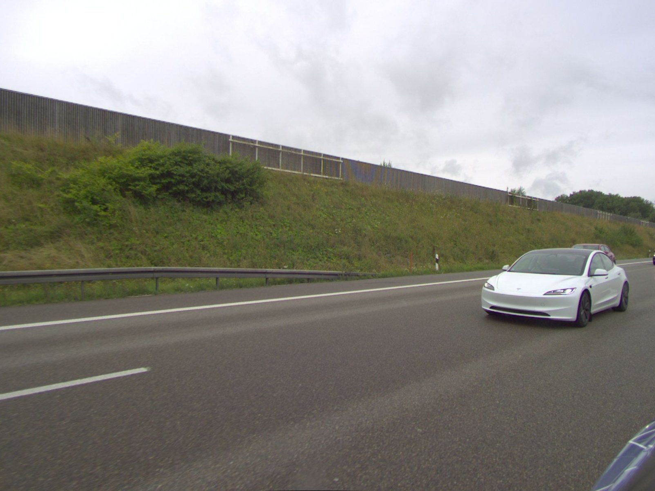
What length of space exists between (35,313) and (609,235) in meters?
74.5

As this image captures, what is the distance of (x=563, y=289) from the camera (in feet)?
24.9

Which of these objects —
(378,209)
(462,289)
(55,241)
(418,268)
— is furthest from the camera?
(378,209)

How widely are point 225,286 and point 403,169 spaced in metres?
29.3

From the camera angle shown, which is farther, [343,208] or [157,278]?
[343,208]

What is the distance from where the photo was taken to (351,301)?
1043 cm

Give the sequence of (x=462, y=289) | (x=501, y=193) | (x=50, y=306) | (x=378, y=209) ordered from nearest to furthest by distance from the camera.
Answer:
1. (x=50, y=306)
2. (x=462, y=289)
3. (x=378, y=209)
4. (x=501, y=193)

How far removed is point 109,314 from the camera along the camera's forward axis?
8.24 m

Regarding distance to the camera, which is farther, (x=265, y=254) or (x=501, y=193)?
(x=501, y=193)

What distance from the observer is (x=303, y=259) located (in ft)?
64.5

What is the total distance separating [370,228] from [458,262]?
686 centimetres

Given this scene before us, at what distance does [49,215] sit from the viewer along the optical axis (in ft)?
48.3

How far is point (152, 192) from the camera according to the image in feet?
59.2

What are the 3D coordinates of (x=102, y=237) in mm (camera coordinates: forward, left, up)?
(15366, 8630, 291)

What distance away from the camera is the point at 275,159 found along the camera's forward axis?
2964 cm

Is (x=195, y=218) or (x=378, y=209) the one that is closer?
(x=195, y=218)

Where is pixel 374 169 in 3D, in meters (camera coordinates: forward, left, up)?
(37.04, -4.25, 6.66)

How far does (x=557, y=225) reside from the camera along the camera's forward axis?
54.8 meters

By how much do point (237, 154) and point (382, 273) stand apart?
35.6 feet

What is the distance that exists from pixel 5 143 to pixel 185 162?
735 cm

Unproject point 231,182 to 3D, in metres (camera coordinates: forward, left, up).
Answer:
(21.87, 5.25, 3.29)

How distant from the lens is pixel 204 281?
13.5 m

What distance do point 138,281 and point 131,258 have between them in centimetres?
327
